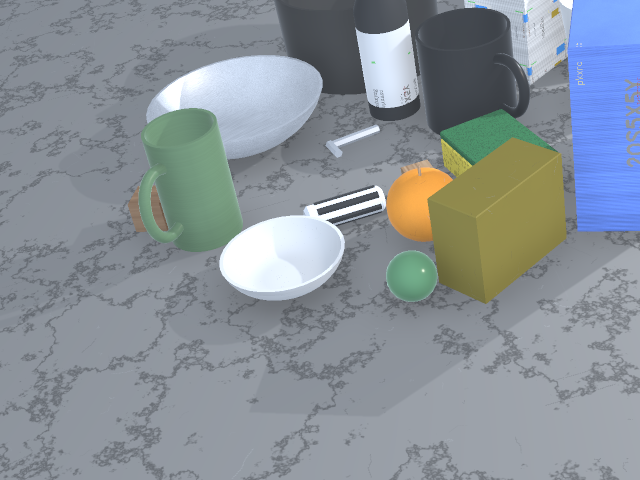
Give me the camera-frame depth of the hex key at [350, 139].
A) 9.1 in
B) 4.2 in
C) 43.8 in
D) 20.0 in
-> C)
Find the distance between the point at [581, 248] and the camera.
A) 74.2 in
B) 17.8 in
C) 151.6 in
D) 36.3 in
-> D)
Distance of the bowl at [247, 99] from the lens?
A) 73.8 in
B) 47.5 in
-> B)
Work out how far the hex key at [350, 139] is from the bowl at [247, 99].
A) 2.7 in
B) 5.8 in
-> B)
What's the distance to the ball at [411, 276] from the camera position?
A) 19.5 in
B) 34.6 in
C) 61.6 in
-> B)
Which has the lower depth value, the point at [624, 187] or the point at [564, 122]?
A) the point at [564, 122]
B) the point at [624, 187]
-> B)
